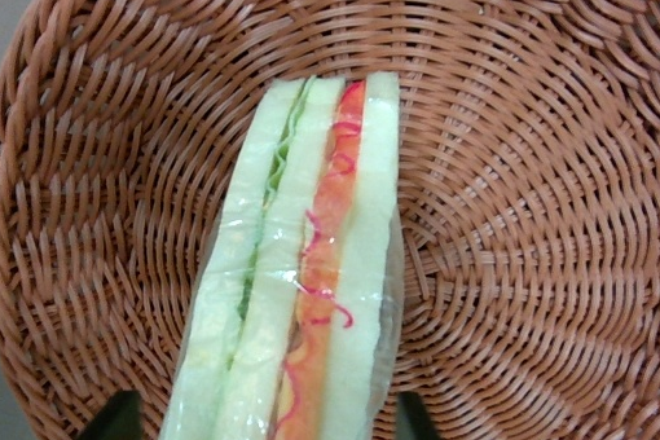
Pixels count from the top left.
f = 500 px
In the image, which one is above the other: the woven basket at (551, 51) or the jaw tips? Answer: The woven basket at (551, 51) appears above the jaw tips in the image.
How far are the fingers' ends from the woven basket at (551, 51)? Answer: I'd put it at 15.7 centimeters.
